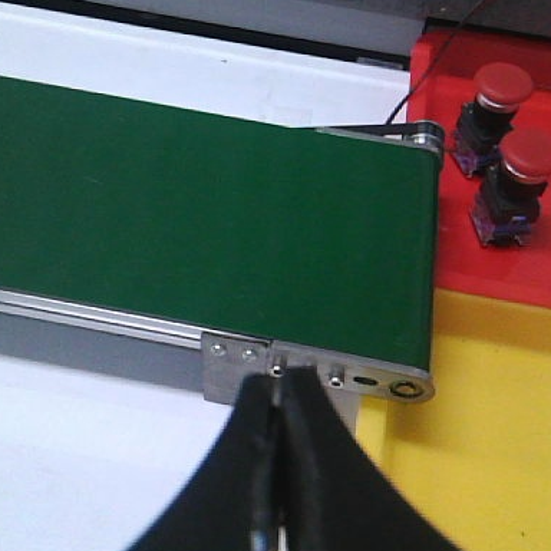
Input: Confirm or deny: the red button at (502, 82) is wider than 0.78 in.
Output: yes
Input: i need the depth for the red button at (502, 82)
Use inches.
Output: 18.0
